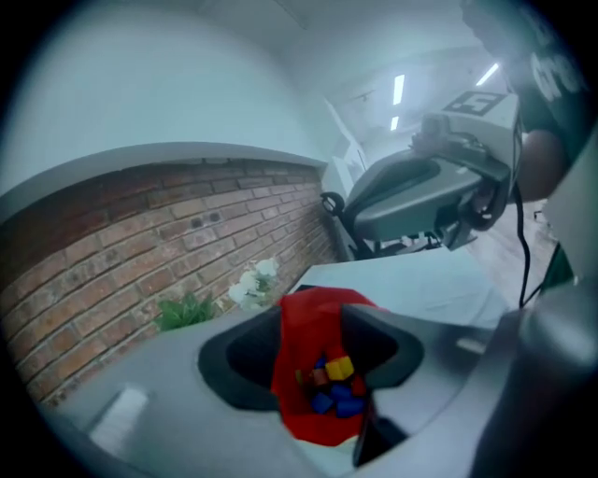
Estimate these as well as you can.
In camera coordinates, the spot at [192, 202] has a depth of 411 mm.
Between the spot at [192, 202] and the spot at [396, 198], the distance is 571 mm.
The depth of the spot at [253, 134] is 527 mm.
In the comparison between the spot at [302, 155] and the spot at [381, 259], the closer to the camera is the spot at [381, 259].
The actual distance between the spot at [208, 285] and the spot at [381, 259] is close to 743 mm.
